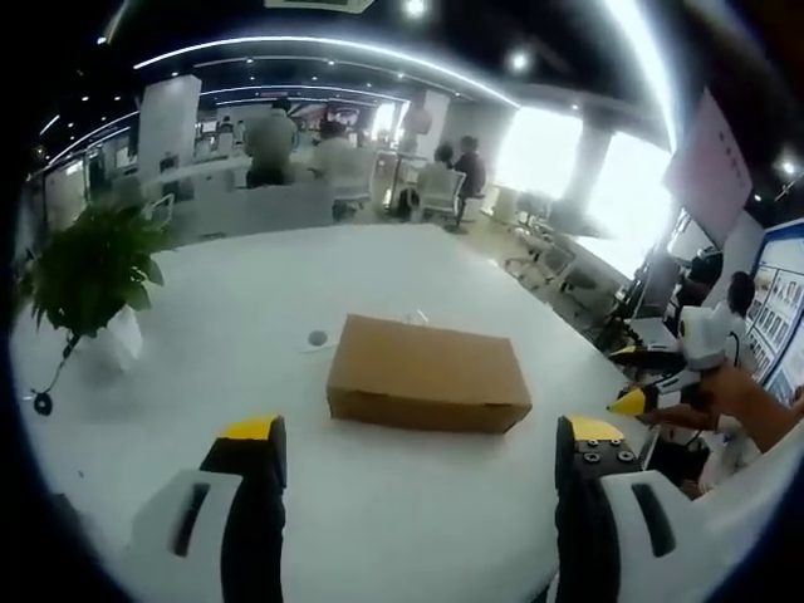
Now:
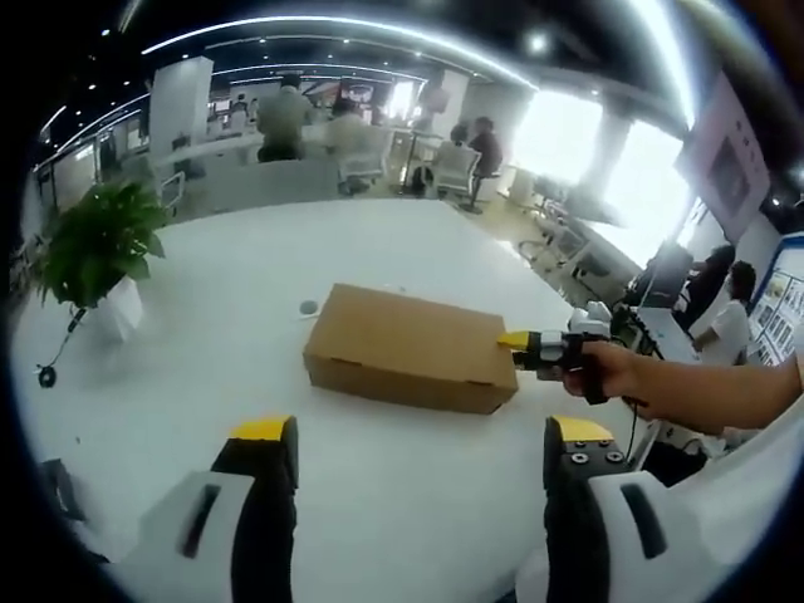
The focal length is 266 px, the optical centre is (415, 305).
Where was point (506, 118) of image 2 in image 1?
[489, 137]
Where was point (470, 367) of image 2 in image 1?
[486, 390]
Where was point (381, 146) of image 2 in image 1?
[368, 169]
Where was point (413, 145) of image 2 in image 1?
[398, 167]
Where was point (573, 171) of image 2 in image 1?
[555, 186]
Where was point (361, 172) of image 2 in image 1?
[350, 197]
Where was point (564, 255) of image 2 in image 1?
[552, 271]
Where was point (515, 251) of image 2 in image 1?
[504, 271]
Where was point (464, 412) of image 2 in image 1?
[479, 433]
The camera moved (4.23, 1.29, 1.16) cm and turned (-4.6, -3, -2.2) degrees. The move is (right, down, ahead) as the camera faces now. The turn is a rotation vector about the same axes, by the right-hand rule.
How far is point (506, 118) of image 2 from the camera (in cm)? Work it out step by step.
In image 1: (489, 137)
Lens distortion: too large to triangulate
Estimated depth ≈ 409.5 cm
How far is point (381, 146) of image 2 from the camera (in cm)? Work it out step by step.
In image 1: (368, 169)
Lens distortion: too large to triangulate
Estimated depth ≈ 222.4 cm
